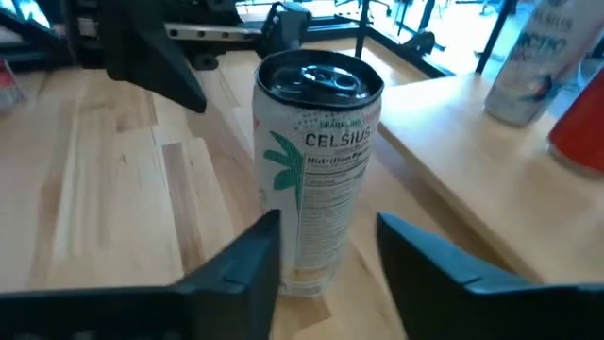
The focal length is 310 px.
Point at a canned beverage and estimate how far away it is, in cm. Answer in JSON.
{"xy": [319, 88], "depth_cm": 10.9}
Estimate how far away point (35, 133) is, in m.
0.326
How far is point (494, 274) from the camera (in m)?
0.063
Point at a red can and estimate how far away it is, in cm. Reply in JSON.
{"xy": [578, 132], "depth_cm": 25.4}
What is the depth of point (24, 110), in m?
0.356
